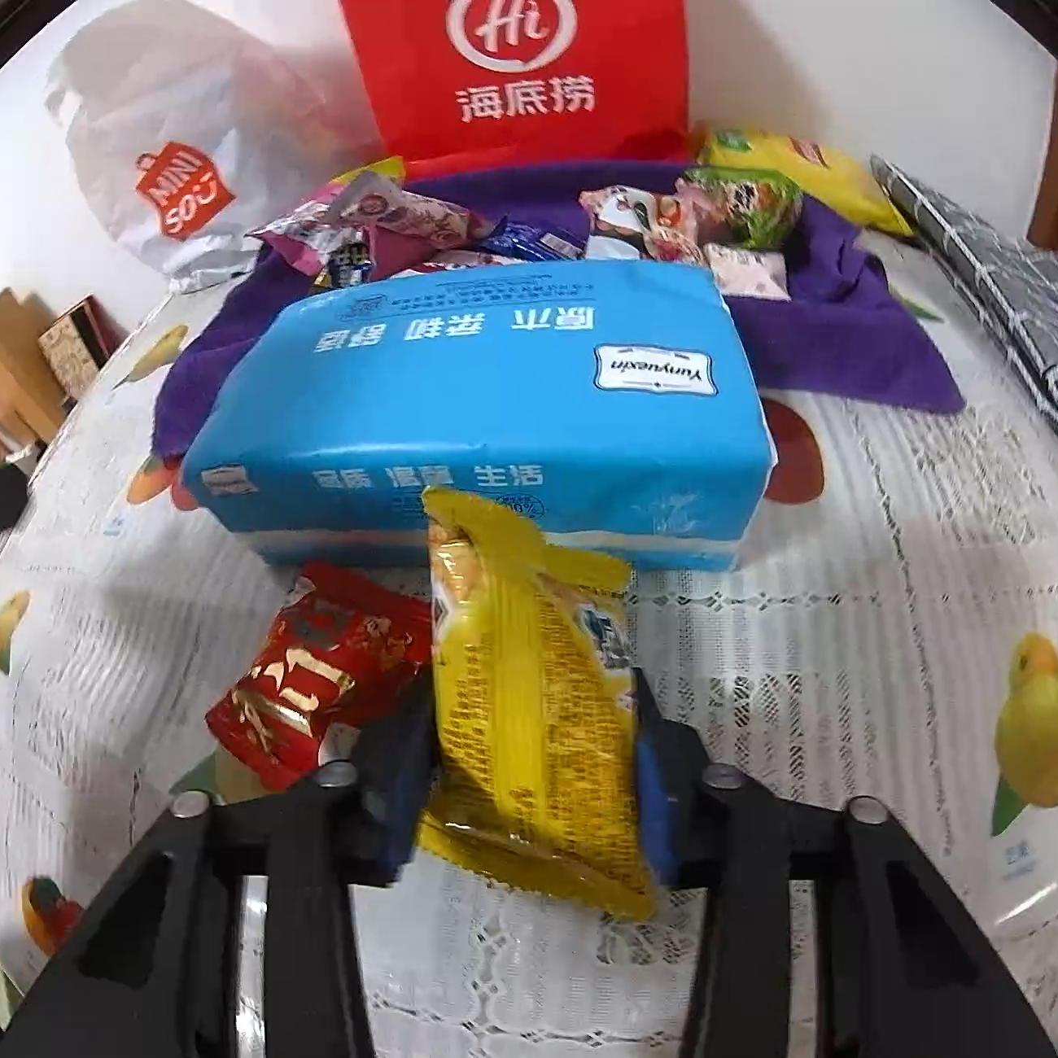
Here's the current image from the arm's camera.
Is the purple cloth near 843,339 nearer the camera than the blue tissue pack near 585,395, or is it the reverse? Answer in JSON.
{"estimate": "blue tissue pack"}
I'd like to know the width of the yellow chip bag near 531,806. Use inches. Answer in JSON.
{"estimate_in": 1.4}
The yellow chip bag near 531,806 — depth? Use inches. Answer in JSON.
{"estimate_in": 3.2}
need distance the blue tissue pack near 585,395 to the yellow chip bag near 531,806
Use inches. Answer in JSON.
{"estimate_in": 3.3}
